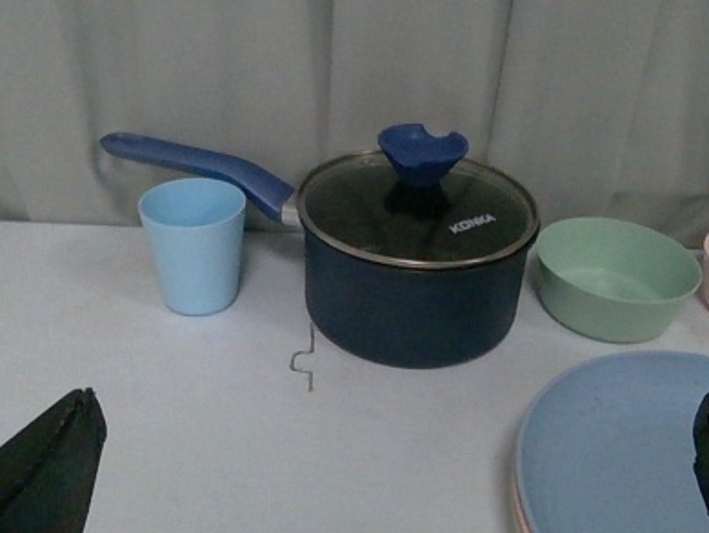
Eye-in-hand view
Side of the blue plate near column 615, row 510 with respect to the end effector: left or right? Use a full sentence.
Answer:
Aligning the TCP with the blue plate near column 615, row 510 requires a shift to the right.
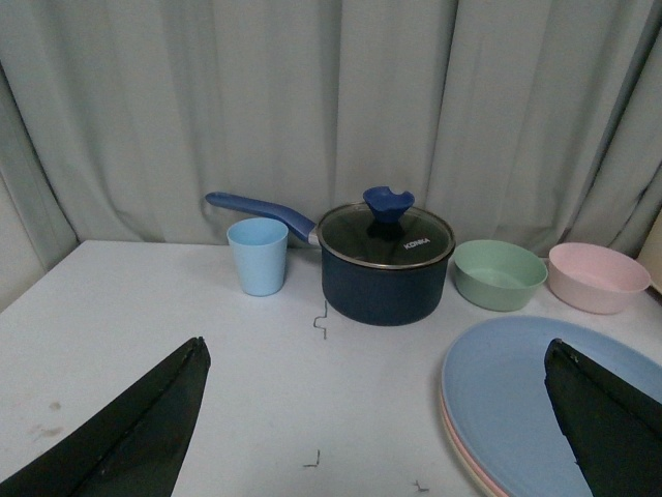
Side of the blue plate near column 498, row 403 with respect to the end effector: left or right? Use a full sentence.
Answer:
Aligning the TCP with the blue plate near column 498, row 403 requires a shift to the right.
